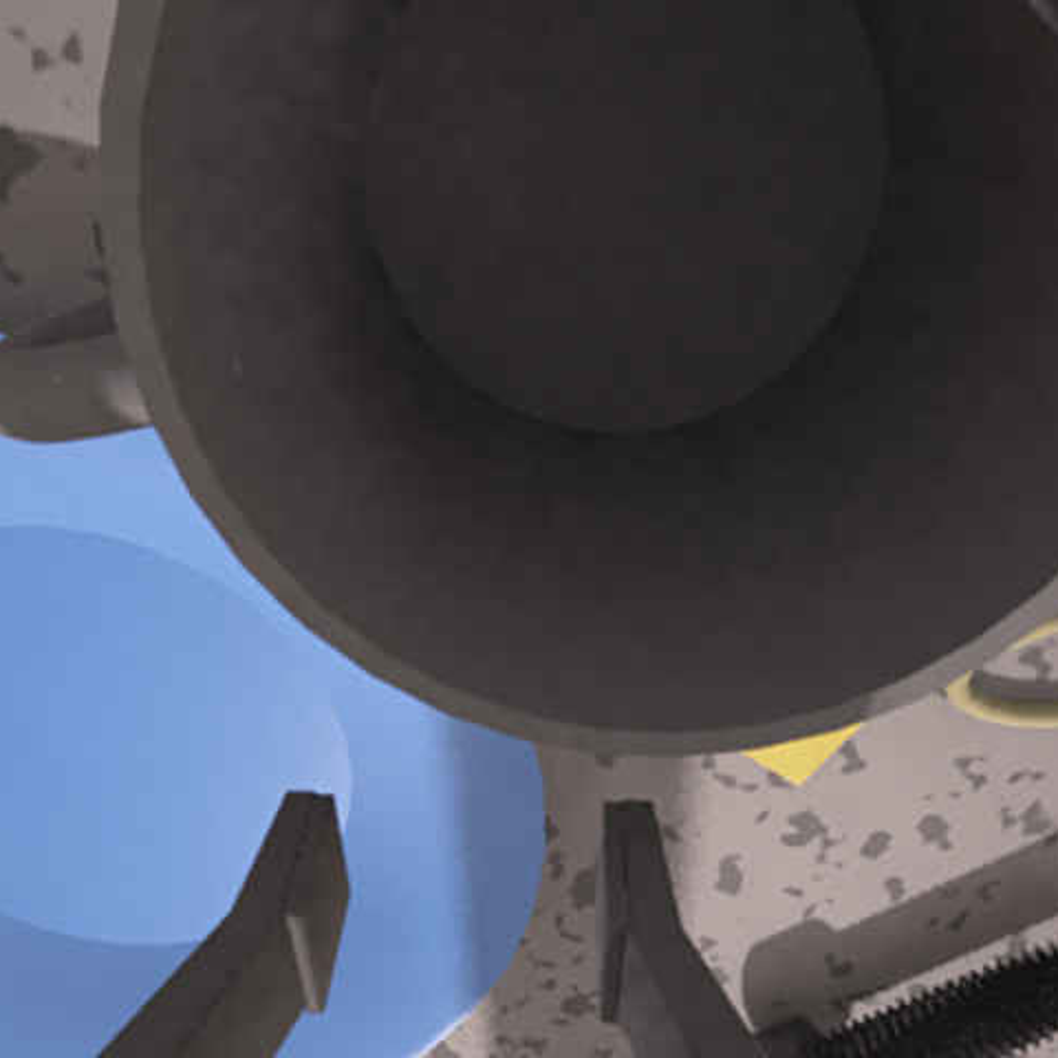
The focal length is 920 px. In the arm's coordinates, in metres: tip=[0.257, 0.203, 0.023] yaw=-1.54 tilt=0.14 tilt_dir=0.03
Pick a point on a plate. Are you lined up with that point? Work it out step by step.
Plate: pixel (1, 724)
Spot straight below the gripper: (506, 566)
Error right in the picture ≈ -0.112 m
Error up in the picture ≈ -0.041 m
Picture right, in the arm's axes = (cos(yaw), sin(yaw)) = (cos(-1.54), sin(-1.54)) = (0.031, -1.000)
Picture up, in the arm's axes = (-sin(yaw), cos(yaw)) = (1.000, 0.031)
Move = error right * picture right + error up * picture up = -0.112 * (0.031, -1.000) + (-0.041) * (1.000, 0.031) = (-0.044, 0.111) m
New position = tip + move = (0.257, 0.203) + (-0.044, 0.111) = (0.213, 0.314) m
Distance to move = sqrt((-0.044)^2 + 0.111^2) = 0.119 m
Lined up (within 0.02 m)? 0.119 >= 0.02, so no
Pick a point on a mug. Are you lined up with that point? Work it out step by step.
Mug: pixel (675, 327)
Spot straight below the gripper: (506, 566)
Error right in the picture ≈ 0.030 m
Error up in the picture ≈ 0.051 m
Picture right, in the arm's axes = (cos(yaw), sin(yaw)) = (cos(-1.54), sin(-1.54)) = (0.031, -1.000)
Picture up, in the arm's axes = (-sin(yaw), cos(yaw)) = (1.000, 0.031)
Move = error right * picture right + error up * picture up = 0.030 * (0.031, -1.000) + 0.051 * (1.000, 0.031) = (0.052, -0.028) m
New position = tip + move = (0.257, 0.203) + (0.052, -0.028) = (0.309, 0.175) m
Distance to move = sqrt(0.052^2 + (-0.028)^2) = 0.059 m
Lined up (within 0.02 m)? 0.059 >= 0.02, so no
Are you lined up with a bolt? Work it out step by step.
Bolt: pixel (979, 1008)
Spot straight below the gripper: (506, 566)
Error right in the picture ≈ 0.111 m
Error up in the picture ≈ -0.103 m
Picture right, in the arm's axes = (cos(yaw), sin(yaw)) = (cos(-1.54), sin(-1.54)) = (0.031, -1.000)
Picture up, in the arm's axes = (-sin(yaw), cos(yaw)) = (1.000, 0.031)
Move = error right * picture right + error up * picture up = 0.111 * (0.031, -1.000) + (-0.103) * (1.000, 0.031) = (-0.100, -0.114) m
New position = tip + move = (0.257, 0.203) + (-0.100, -0.114) = (0.157, 0.089) m
Distance to move = sqrt((-0.100)^2 + (-0.114)^2) = 0.152 m
Lined up (within 0.02 m)? 0.152 >= 0.02, so no
